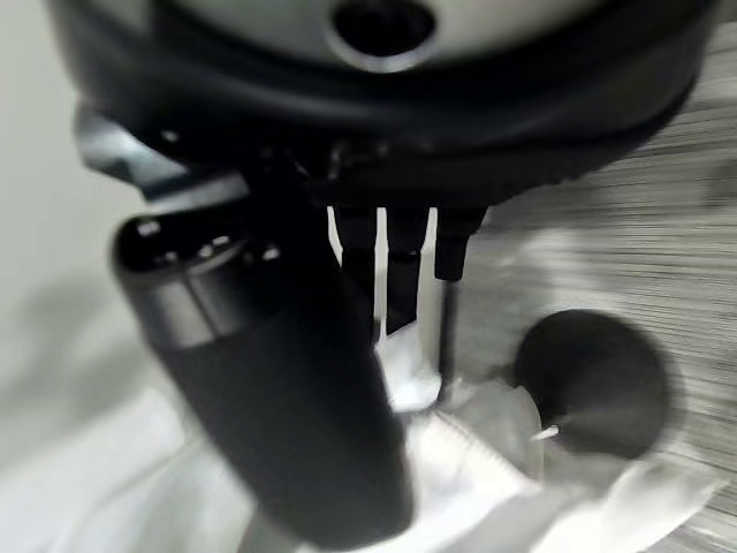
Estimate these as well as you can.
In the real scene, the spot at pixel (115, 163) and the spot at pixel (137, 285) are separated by 2.5 centimetres, point to point.
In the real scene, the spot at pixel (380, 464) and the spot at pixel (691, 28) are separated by 13.2 centimetres, point to point.
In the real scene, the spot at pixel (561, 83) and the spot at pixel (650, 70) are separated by 2.1 centimetres, point to point.
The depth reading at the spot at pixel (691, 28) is 6.6 centimetres.
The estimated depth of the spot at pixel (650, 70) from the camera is 6.6 centimetres.
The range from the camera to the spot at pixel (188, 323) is 7.8 centimetres.
